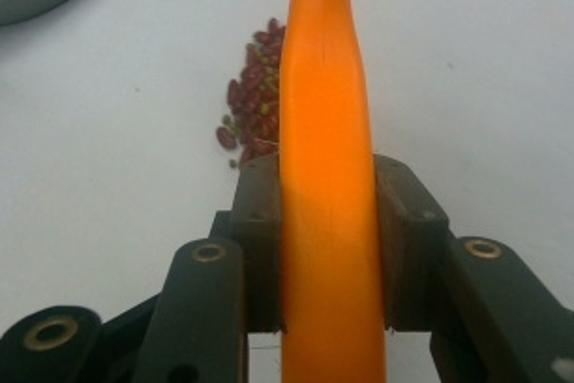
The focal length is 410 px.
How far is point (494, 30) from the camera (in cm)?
21.5
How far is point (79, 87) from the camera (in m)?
0.26
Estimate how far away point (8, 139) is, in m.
0.26
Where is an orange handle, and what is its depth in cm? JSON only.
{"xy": [332, 301], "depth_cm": 8.3}
